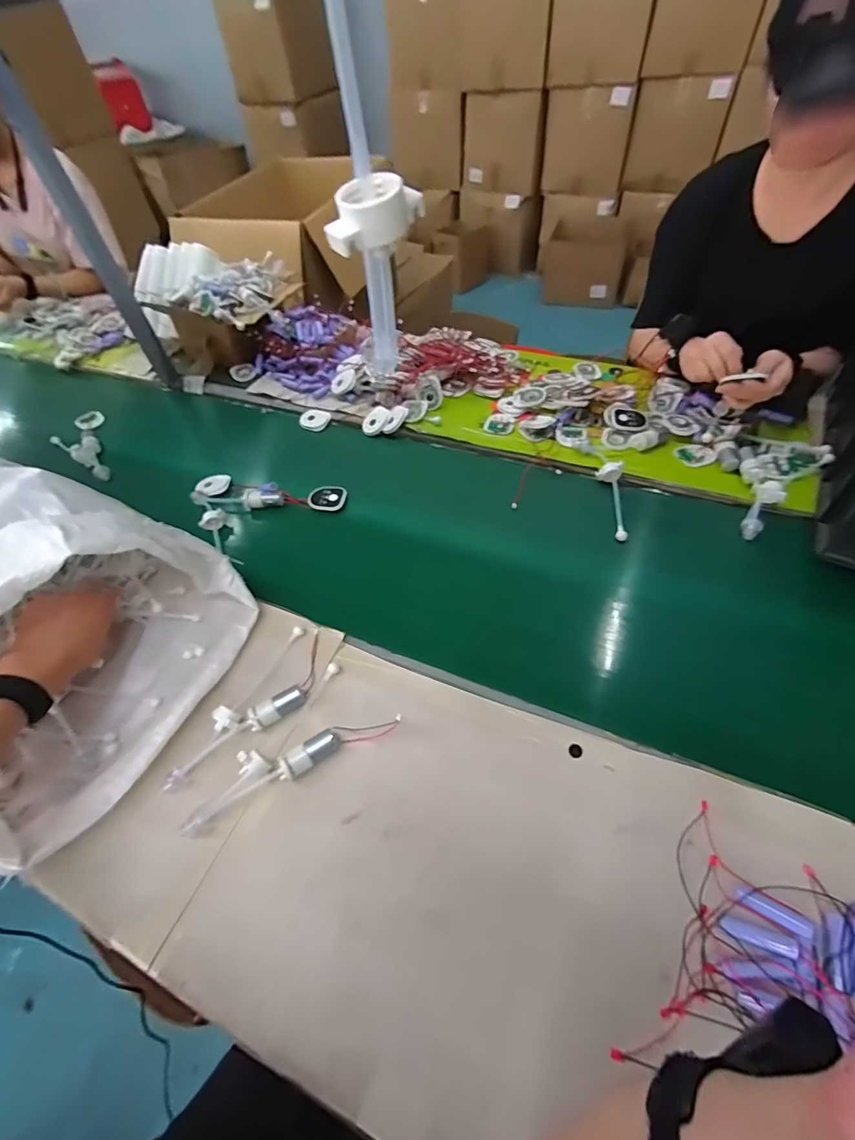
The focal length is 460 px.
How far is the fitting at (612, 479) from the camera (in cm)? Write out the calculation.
Edge pixels: (610, 460), (616, 541)
Physical size ~ 12.0 cm
Size in the image = sqrt((616 - 610)**2 + (541 - 460)**2) = 81 px
Distance from the camera = focal length * physical size / size in the image = 460 * 12.0 / 81 = 68.1 cm
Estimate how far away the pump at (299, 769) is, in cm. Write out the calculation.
Edge pixels: (182, 833), (400, 715)
Physical size ~ 25.7 cm
Size in the image = sqrt((400 - 182)**2 + (833 - 715)**2) = 248 px
Distance from the camera = focal length * physical size / size in the image = 460 * 25.7 / 248 = 47.7 cm
